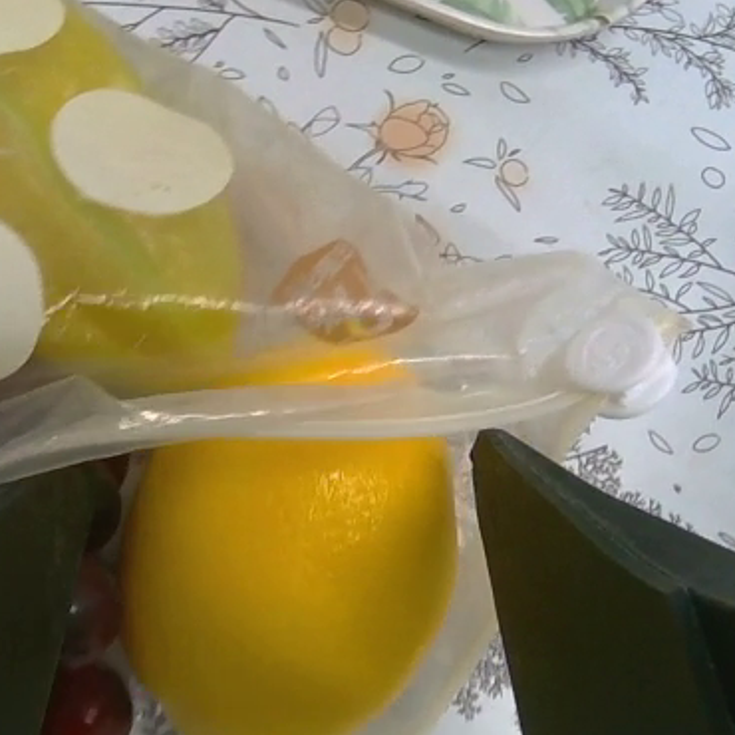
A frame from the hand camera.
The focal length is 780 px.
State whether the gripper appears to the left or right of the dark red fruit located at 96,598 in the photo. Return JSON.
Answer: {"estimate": "right"}
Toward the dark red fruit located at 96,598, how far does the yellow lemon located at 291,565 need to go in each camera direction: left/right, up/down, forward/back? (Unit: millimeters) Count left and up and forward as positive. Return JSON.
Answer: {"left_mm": 37, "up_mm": -10, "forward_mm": 12}
